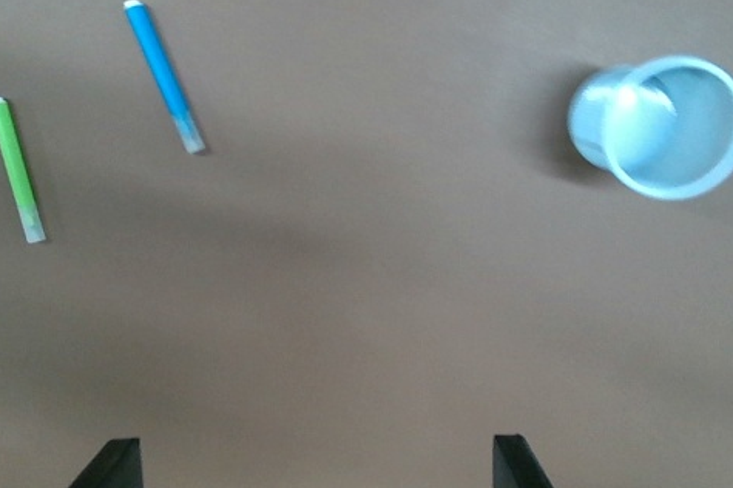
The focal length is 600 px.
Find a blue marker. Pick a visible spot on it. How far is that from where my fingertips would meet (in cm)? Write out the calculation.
Where the fingertips would meet: pixel (317, 448), depth ~ 16.4 cm
Blue marker: pixel (139, 16), depth ~ 48.9 cm
Ahead = object depth - fingertip depth = 48.9 - 16.4 = 32.5 cm
Right of the fingertips ~ -16.8 cm
Down from the fingertips ~ -23.6 cm
Distance = sqrt(ahead**2 + right**2 + down**2) = sqrt(32.5**2 + (-16.8)**2 + (-23.6)**2) = 43.5 cm
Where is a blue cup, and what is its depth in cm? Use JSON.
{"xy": [664, 121], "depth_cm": 45.8}
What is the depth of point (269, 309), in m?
0.545
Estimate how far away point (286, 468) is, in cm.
58.0
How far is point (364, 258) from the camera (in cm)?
52.4
